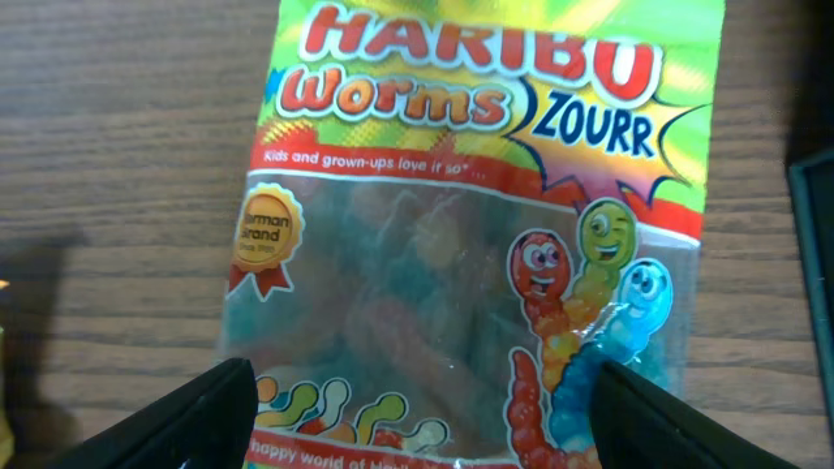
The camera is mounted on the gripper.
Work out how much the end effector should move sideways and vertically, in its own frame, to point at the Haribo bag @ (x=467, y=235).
right 13 millimeters; up 23 millimeters
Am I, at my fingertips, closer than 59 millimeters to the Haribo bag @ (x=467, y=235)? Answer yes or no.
yes
